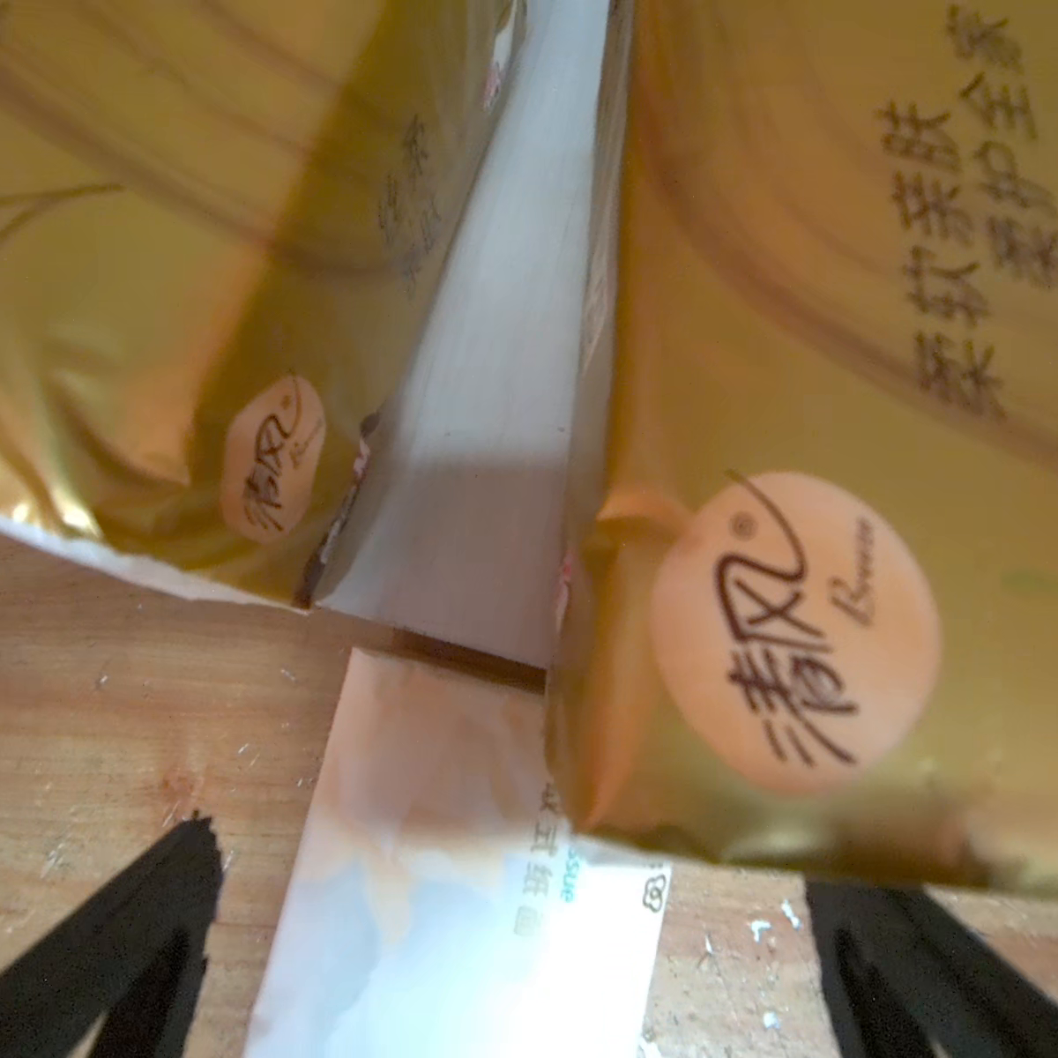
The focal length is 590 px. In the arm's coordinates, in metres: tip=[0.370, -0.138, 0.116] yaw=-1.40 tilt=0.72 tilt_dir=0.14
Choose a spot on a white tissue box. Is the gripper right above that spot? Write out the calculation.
White tissue box: pixel (452, 915)
Going straight down, the gripper lands at: (499, 791)
Offset right in the image ≈ -0.010 m
Offset up in the image ≈ -0.025 m
Image right, in the arm's axes = (cos(yaw), sin(yaw)) = (cos(-1.40), sin(-1.40)) = (0.170, -0.985)
Image up, in the arm's axes = (-sin(yaw), cos(yaw)) = (0.985, 0.170)
Move = offset right * image right + offset up * image up = -0.010 * (0.170, -0.985) + (-0.025) * (0.985, 0.170) = (-0.026, 0.006) m
Goal = tip + move = (0.370, -0.138) + (-0.026, 0.006) = (0.344, -0.132) m
Length of the move = sqrt((-0.026)^2 + 0.006^2) = 0.027 m
Lined up (within 0.02 m)? 0.027 >= 0.02, so no
